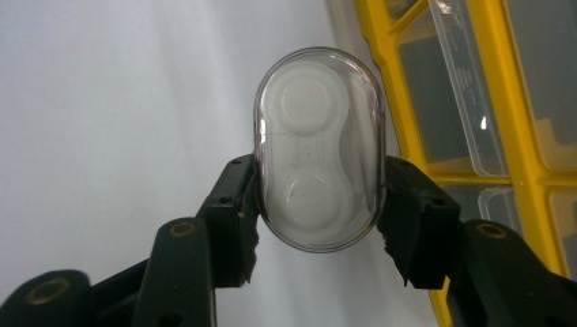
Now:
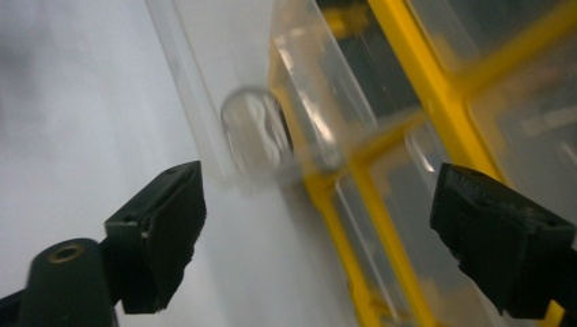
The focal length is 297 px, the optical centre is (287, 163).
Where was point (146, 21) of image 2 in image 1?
out of view
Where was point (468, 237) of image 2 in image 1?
on the gripper
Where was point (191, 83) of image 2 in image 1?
out of view
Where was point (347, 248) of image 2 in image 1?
[410, 112]
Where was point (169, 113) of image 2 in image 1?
out of view
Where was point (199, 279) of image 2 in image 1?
[231, 125]
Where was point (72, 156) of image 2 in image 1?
out of view
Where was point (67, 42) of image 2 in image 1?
out of view
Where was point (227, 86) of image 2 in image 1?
out of view
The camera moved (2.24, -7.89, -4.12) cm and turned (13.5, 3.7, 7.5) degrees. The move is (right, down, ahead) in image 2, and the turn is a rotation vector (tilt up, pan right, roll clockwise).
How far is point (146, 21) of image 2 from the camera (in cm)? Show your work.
In image 1: out of view, so can't triangulate
Depth by eye: about 35.4 cm
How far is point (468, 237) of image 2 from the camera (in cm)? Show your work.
In image 1: it moves with the camera, so can't triangulate
Depth by eye: about 7.8 cm
